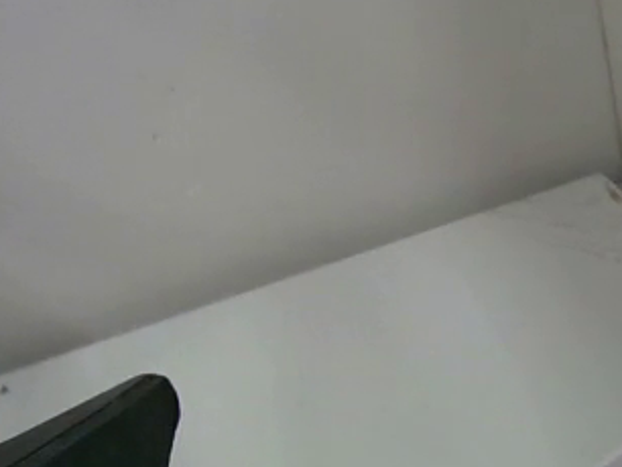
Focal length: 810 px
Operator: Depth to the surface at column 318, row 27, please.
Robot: The surface at column 318, row 27 sits about 31.0 in away.
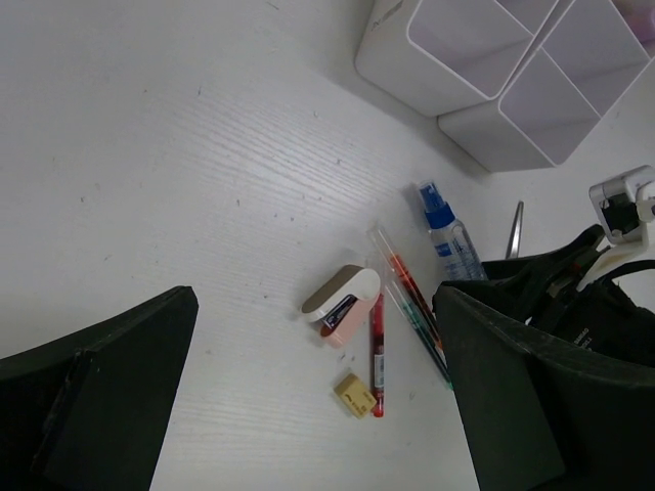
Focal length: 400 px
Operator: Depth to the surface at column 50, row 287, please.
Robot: The surface at column 50, row 287 sits about 9.5 in away.
